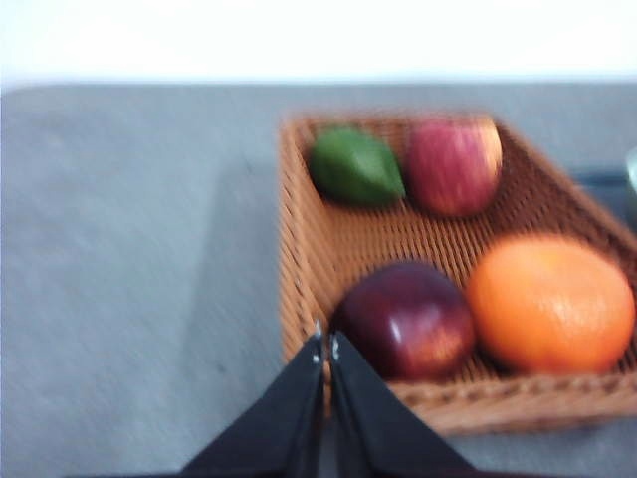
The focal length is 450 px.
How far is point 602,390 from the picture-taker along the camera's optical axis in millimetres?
173

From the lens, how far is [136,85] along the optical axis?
0.667 metres

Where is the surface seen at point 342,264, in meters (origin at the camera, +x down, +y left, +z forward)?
(0.018, -0.008, 0.314)

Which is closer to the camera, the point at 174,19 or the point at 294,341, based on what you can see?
the point at 294,341

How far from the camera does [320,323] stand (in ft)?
0.709

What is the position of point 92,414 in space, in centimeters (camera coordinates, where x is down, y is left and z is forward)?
(8.8, 12.0, 22.7)

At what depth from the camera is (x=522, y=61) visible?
71.7cm

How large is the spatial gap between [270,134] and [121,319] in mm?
307

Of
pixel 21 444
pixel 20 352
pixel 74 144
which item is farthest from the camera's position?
pixel 74 144

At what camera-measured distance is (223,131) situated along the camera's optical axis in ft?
1.756

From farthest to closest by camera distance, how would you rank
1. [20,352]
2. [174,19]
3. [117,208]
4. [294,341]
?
1. [174,19]
2. [117,208]
3. [20,352]
4. [294,341]

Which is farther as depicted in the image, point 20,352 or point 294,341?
point 20,352

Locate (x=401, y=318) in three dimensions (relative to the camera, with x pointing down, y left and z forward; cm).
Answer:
(3.5, -3.0, 19.6)

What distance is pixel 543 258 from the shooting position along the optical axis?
22.7 centimetres

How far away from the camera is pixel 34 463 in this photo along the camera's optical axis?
205 mm

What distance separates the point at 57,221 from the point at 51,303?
4.11 inches

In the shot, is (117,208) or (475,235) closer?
(475,235)

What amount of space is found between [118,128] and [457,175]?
1.333 ft

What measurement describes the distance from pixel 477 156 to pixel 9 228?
36.4cm

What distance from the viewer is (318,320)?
0.694 ft

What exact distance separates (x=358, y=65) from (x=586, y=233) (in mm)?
507

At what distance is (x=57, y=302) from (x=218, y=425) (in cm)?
14.8

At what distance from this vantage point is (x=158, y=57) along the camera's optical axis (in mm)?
662
